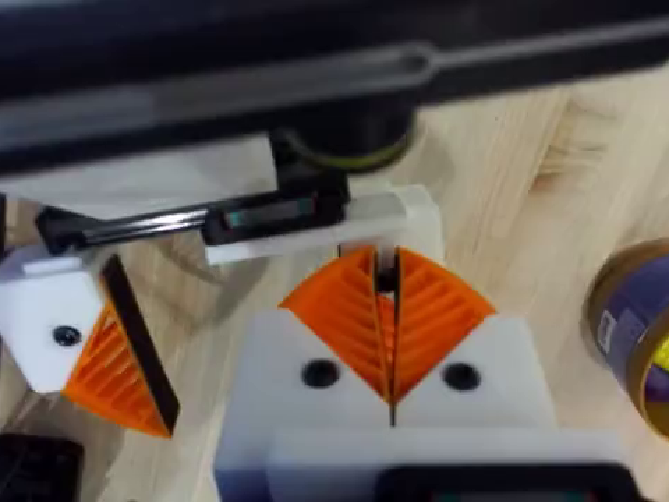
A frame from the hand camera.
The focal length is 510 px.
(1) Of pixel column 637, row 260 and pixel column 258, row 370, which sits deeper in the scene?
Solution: pixel column 637, row 260
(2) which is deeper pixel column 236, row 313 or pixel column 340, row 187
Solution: pixel column 236, row 313
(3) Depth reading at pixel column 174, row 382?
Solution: 44.1cm
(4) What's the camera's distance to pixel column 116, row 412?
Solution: 23.6cm
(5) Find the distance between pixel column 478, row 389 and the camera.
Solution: 13.4cm
